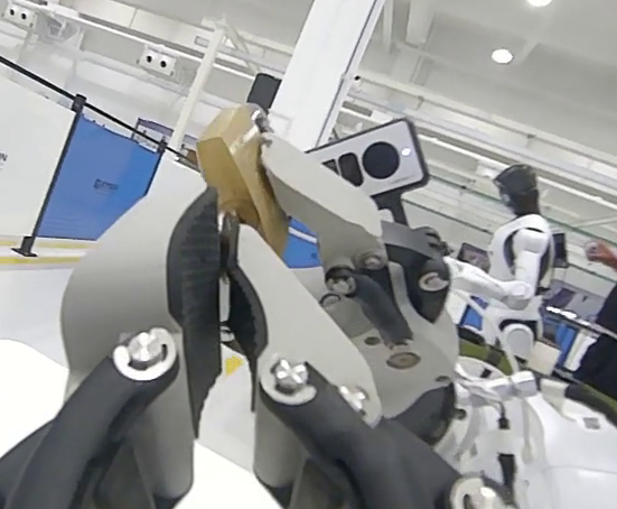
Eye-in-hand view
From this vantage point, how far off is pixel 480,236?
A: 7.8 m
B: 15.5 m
A

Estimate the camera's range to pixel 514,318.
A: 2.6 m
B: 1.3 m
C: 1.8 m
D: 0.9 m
A

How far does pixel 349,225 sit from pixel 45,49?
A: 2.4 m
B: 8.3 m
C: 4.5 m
B

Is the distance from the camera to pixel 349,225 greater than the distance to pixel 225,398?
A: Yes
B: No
B

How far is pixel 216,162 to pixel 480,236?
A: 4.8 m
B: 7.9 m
B

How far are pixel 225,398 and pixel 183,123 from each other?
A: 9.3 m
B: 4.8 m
B

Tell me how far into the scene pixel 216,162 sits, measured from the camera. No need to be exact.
0.2 m

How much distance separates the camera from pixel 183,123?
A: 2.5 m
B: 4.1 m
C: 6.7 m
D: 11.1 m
C

